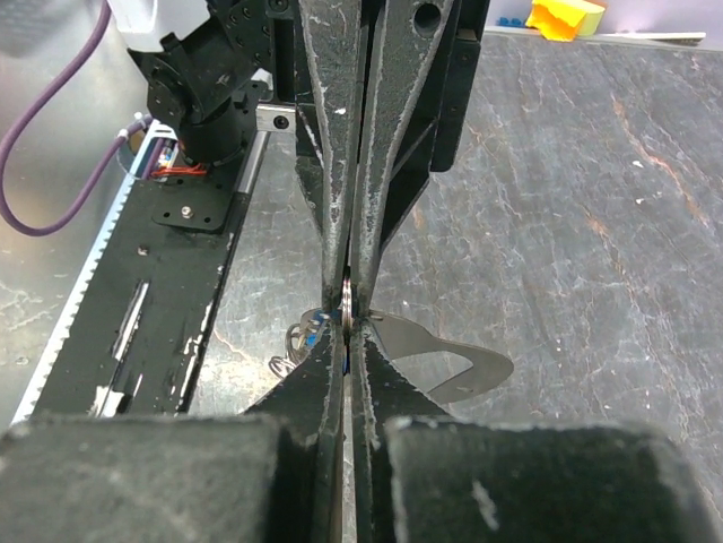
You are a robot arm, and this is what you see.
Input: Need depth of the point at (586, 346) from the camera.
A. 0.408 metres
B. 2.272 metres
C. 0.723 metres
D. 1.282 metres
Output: A
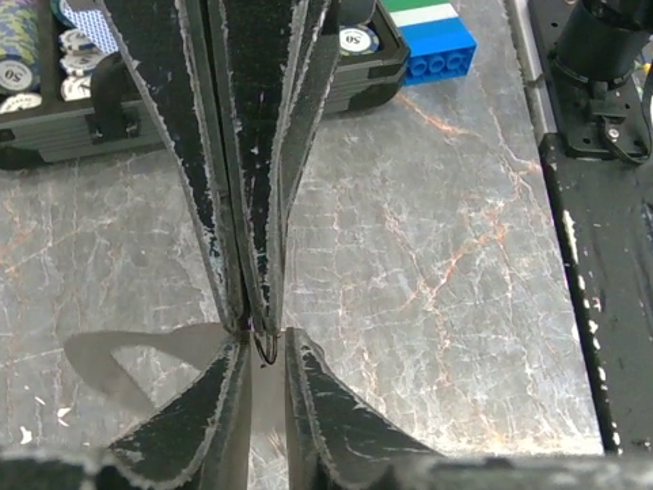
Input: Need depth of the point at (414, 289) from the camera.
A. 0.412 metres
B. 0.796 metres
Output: A
